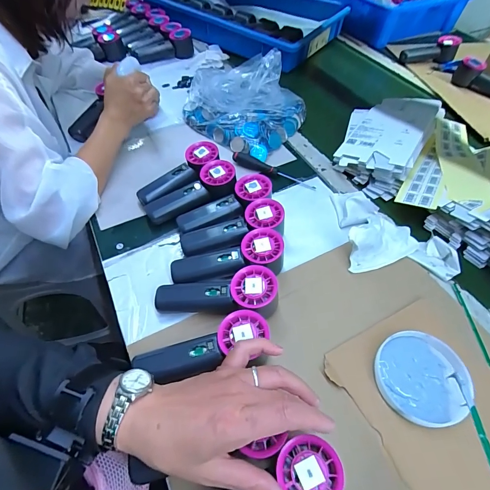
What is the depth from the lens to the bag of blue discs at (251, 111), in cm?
67.1
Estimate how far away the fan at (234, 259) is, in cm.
43.5
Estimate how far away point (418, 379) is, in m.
0.353
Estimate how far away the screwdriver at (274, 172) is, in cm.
58.3
